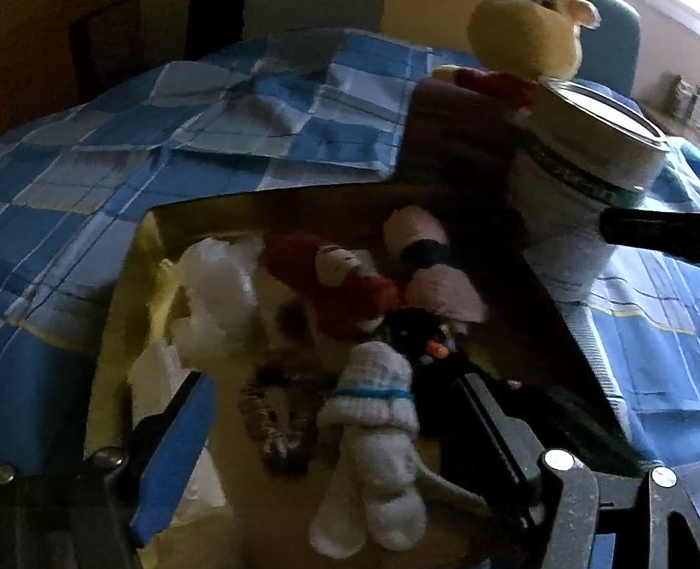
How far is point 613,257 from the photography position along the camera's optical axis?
0.387m

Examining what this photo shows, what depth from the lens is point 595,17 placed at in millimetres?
262

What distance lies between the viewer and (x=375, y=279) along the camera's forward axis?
0.719 ft

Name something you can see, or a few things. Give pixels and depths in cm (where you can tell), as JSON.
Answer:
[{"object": "yellow giraffe plush", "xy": [526, 26], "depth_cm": 26.1}, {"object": "red Santa doll", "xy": [328, 281], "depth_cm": 23.3}, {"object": "white cloth", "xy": [212, 291], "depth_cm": 24.5}, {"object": "brown scrunchie", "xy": [273, 417], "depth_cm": 21.6}, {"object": "black band", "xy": [429, 259]}, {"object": "yellow tray", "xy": [122, 310], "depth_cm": 22.8}]

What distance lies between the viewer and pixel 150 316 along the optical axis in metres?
0.272

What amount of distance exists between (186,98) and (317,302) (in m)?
0.556

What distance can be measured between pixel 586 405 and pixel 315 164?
0.362 m

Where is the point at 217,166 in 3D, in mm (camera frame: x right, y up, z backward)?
(-152, 135, -425)

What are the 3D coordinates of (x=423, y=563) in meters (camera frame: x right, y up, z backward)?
(0.041, -0.148, -0.170)

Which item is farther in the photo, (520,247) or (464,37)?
(464,37)

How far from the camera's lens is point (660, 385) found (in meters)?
0.261

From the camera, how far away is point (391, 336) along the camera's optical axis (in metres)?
0.222

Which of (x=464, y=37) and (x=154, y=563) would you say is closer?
(x=154, y=563)

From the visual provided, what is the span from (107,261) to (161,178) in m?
0.136

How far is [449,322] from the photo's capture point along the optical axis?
24.6 cm

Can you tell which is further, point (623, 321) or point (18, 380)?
point (623, 321)

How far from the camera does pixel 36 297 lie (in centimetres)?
27.3

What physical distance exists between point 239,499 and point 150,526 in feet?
0.480
